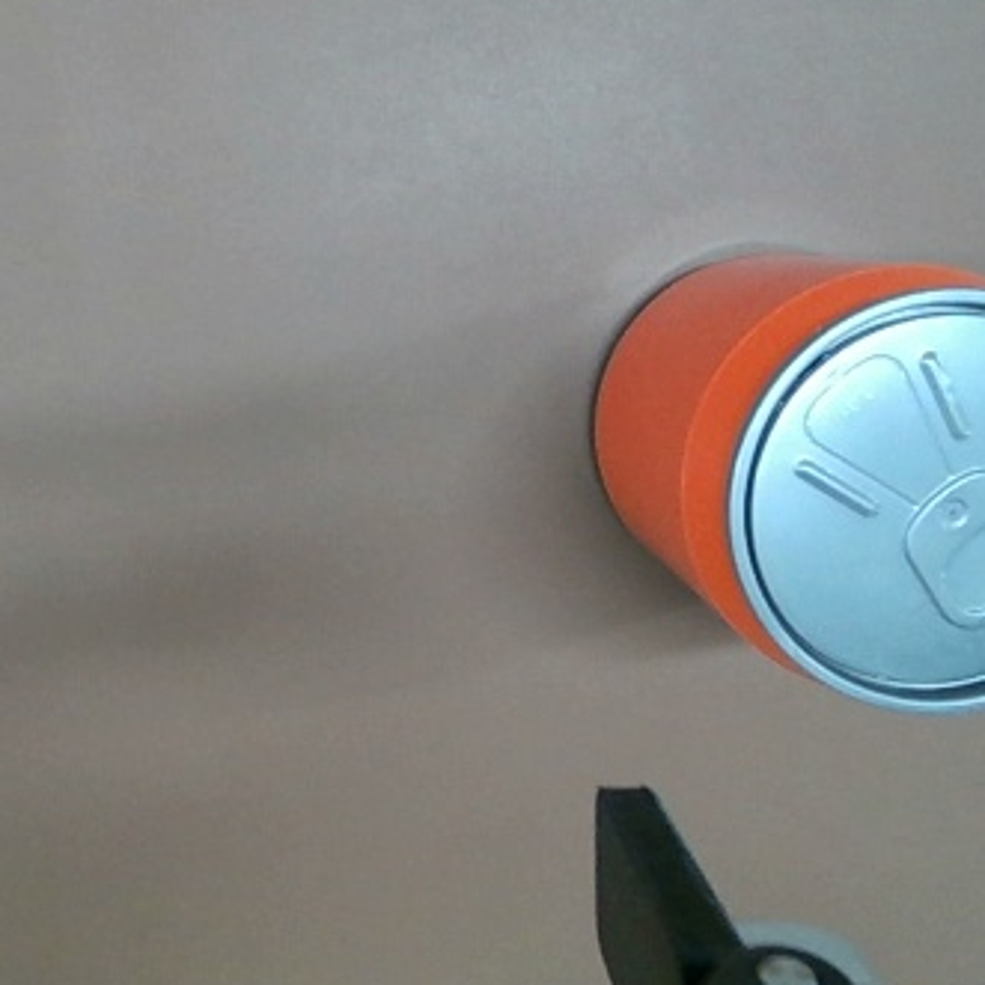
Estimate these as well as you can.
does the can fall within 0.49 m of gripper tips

Yes.

